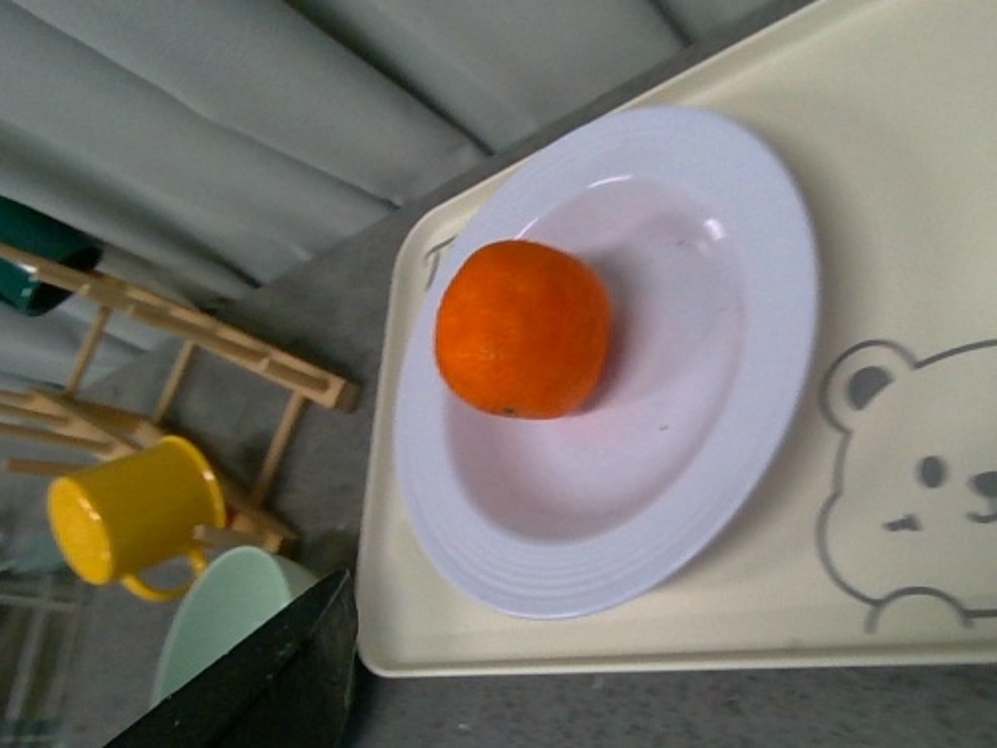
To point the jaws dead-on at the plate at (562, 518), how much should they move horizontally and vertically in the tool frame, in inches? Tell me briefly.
Move 1.0 inches to the left and 5.5 inches down.
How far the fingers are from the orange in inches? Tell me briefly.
About 8.7 inches.
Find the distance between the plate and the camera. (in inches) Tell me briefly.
About 13.4 inches from the camera.
